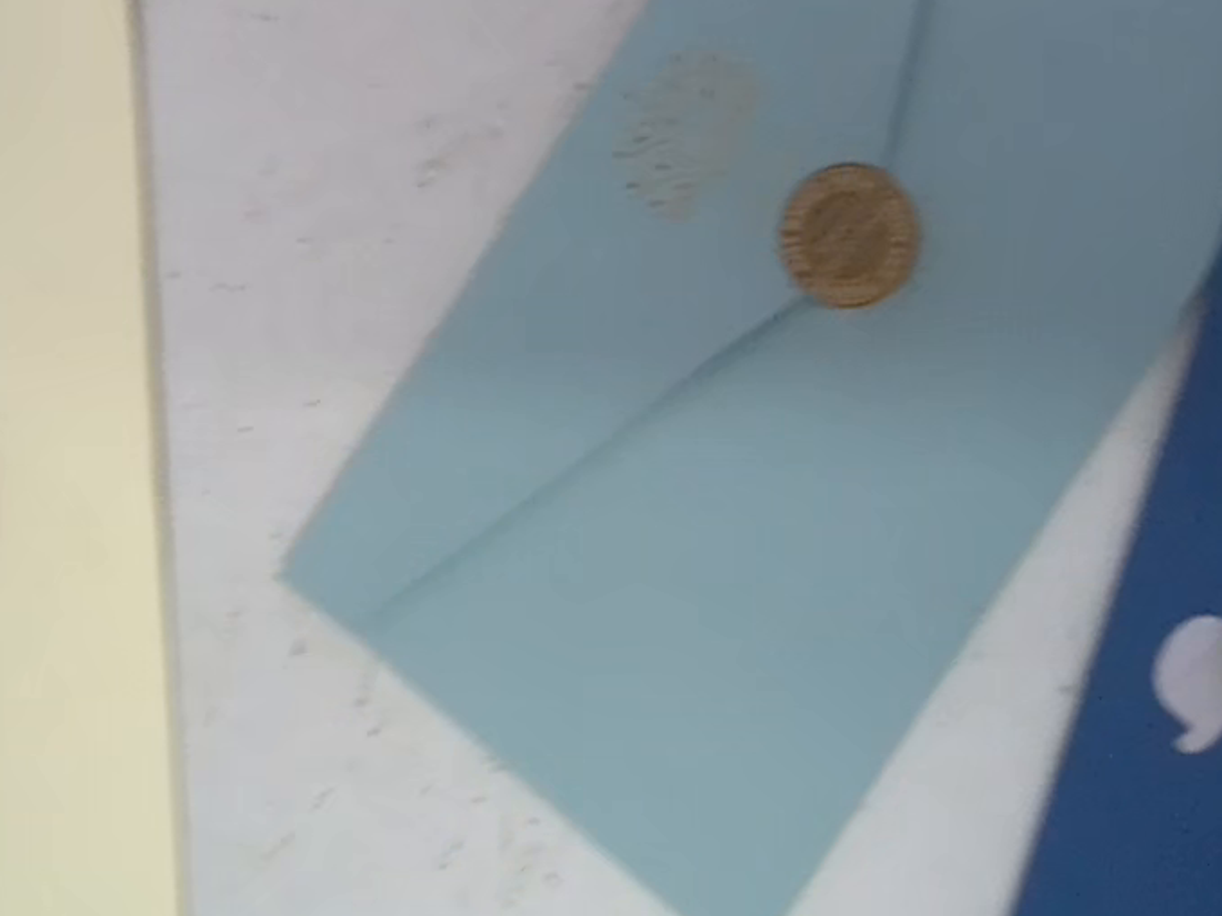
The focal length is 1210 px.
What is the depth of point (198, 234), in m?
0.252
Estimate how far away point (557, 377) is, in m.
0.233
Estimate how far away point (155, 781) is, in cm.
24.2
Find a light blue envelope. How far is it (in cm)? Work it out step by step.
Position in the image: (682, 511)
Endpoints: (598, 87), (1109, 417)
Size in the image = sqrt((1109 - 598)^2 + (417 - 87)^2) = 608 px
Real size ≈ 11.1 cm
Depth = focal length * real size / size in the image = 1210 * 11.1 / 608 = 22.1 cm
